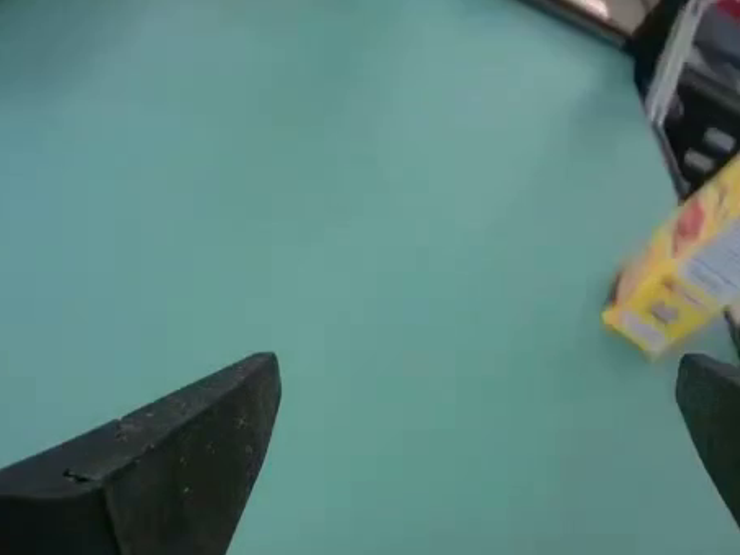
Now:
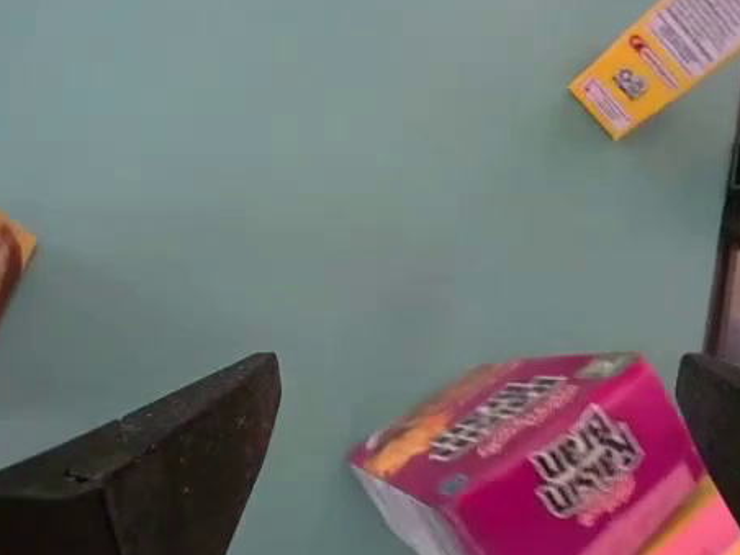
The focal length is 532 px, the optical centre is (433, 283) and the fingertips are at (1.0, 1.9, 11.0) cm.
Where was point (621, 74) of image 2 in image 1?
[655, 306]
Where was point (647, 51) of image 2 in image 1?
[679, 288]
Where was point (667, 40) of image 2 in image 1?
[697, 279]
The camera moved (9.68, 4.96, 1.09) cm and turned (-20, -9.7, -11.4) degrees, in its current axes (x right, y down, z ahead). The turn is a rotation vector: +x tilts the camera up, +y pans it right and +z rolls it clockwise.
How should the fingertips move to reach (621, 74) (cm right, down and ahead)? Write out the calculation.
Same point in image 1: (655, 306)
Lens distortion: small
Corrected for the turn = (655, 306) rotated by (20, 9.7, 11.4) degrees = (789, 170)
Parallax in x = 789 - 621 = 168 px
Pixels from centre = 789 - 433 = 356 px
Depth = (focal length × move right - pixels from centre × move ahead) / parallax = (532 × 9.68 - 356 × 1.09) / 168 = (5149.76 - 388.04) / 168 = 4761.72 / 168 = 28.3 cm
Right of the camera = (x - centre x) × depth / focal length = (621 - 433) × 28.3 / 532 = 10.0 cm
Down from the camera = (y - centre y) × depth / focal length = (74 - 283) × 28.3 / 532 = -11.1 cm
From the fingertips = (right, down, depth) - fingertips = (10.0, -11.1, 28.3) - (1.0, 1.9, 11.0) = (9.0, -13.0, 17.3) cm
Between the fingers? no
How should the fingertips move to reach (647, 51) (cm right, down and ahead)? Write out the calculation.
Same point in image 1: (679, 288)
Lens distortion: small
Corrected for the turn = (679, 288) rotated by (20, 9.7, 11.4) degrees = (827, 154)
Parallax in x = 827 - 647 = 180 px
Pixels from centre = 827 - 433 = 394 px
Depth = (focal length × move right - pixels from centre × move ahead) / parallax = (532 × 9.68 - 394 × 1.09) / 180 = (5149.76 - 429.46) / 180 = 4720.3 / 180 = 26.2 cm
Right of the camera ≈ 10.6 cm
Down from the camera ≈ -11.6 cm
From the fingertips = (right, down, depth) - fingertips = (10.6, -11.6, 26.2) - (1.0, 1.9, 11.0) = (9.6, -13.5, 15.2) cm
Between the fingers? no
